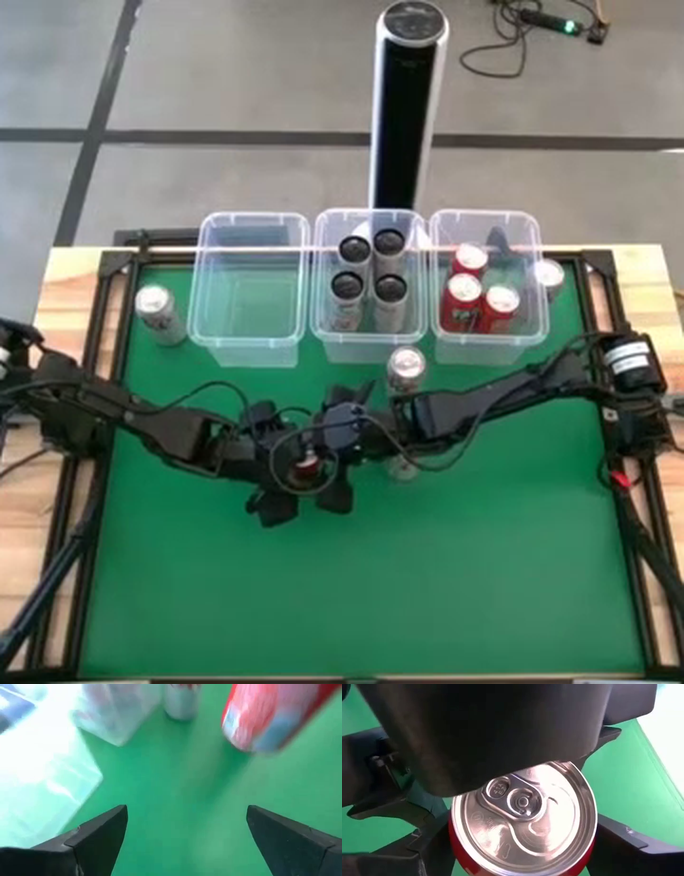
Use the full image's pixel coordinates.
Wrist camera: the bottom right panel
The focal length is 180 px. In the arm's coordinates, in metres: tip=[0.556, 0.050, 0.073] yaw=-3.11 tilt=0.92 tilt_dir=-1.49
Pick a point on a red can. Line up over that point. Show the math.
Red can: pixel (522, 831)
Going straight down, the gripper lands at: (520, 815)
Offset right in the picture ≈ -0.001 m
Offset up in the picture ≈ -0.018 m
Picture right, in the arm's axes = (cos(yaw), sin(yaw)) = (cos(-3.11), sin(-3.11)) = (-1.000, -0.032)
Picture up, in the arm's axes = (-sin(yaw), cos(yaw)) = (0.032, -1.000)
Move = offset right × picture right + offset up × picture up = -0.001 × (-1.000, -0.032) + (-0.018) × (0.032, -1.000) = (0.000, 0.018) m
Goal = tip + move = (0.556, 0.050) + (0.000, 0.018) = (0.556, 0.068) m
Length of the move = √(0.000² + 0.018²) = 0.018 m
Lined up to begin with (within 0.02 m)? 0.018 < 0.02, so yes
